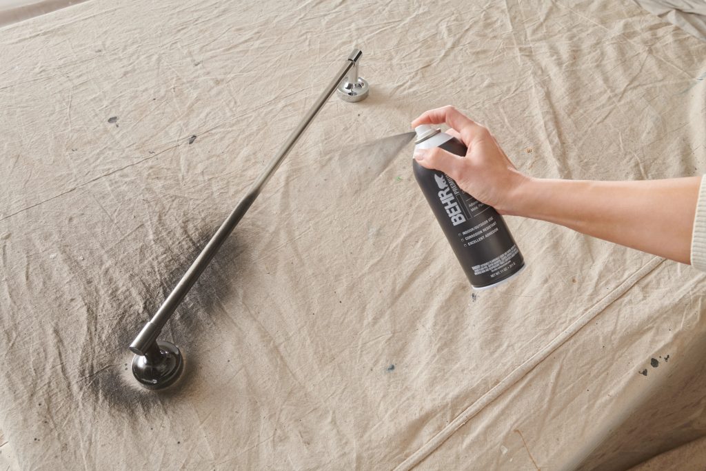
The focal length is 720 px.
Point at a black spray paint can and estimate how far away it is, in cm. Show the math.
Position in the image: (467, 218)
Endpoints: (415, 128), (502, 281)
Size in pixels = sqrt((502 - 415)**2 + (281 - 128)**2) = 176 px
True size ~ 18.5 cm
Depth = focal length * true size / size in pixels = 720 * 18.5 / 176 = 75.7 cm
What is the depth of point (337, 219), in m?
0.936
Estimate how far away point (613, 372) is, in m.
0.807
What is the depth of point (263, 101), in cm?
106.6
